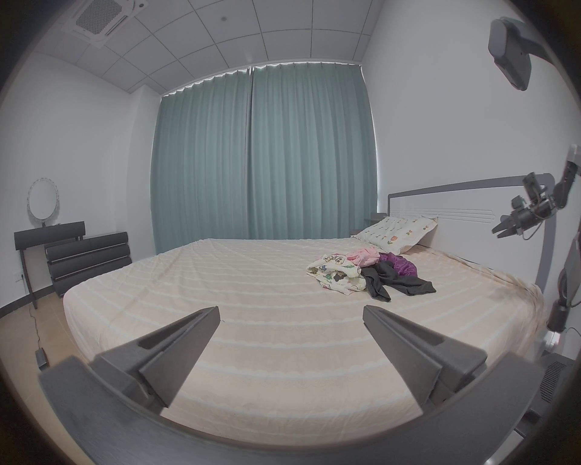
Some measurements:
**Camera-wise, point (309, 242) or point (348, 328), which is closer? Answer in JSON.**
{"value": "point (348, 328)"}

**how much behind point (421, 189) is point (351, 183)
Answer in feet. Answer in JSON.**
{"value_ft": 2.8}

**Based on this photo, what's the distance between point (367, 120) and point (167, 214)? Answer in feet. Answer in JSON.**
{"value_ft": 10.3}

